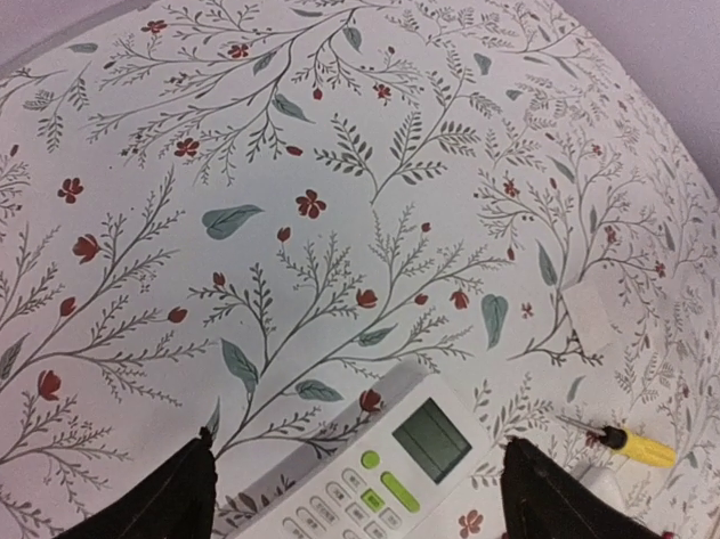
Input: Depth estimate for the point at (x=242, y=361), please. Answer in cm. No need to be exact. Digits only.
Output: 18
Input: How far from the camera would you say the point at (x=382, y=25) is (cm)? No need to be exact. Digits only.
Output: 28
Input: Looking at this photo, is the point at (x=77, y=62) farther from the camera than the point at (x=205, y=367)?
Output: Yes.
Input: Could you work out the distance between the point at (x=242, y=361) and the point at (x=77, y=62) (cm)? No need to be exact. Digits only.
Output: 24
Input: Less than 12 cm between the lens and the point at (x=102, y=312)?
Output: No.
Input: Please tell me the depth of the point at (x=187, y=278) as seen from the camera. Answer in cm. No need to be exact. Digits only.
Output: 18
